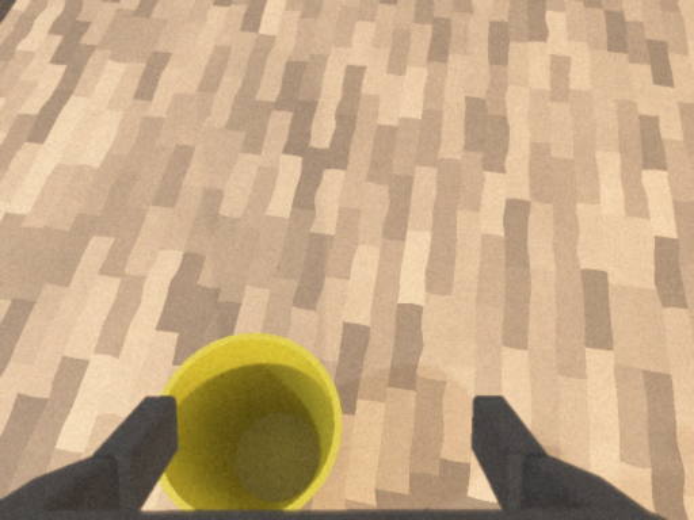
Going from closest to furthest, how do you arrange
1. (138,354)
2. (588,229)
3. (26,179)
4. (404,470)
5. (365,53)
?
(404,470)
(138,354)
(588,229)
(26,179)
(365,53)

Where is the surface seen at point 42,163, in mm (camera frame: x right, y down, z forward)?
(-235, -75, 404)

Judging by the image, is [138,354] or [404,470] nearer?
[404,470]

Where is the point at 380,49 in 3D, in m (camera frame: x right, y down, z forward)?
(0.029, -0.185, 0.459)

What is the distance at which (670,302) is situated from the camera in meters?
0.345

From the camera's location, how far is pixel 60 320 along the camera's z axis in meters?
0.343

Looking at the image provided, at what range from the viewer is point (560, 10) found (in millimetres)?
481

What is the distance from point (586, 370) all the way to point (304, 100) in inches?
11.48

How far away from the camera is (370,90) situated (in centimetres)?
43.7

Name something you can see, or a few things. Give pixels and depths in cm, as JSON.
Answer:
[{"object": "cup", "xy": [251, 425], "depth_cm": 30.7}]

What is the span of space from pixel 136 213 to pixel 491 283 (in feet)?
0.845

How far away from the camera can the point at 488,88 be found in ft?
1.431

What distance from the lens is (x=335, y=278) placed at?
0.356 metres

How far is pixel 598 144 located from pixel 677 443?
0.730ft

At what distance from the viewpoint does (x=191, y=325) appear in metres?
0.341

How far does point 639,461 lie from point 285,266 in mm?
245

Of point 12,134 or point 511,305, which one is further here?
point 12,134

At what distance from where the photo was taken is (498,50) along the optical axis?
0.457 m
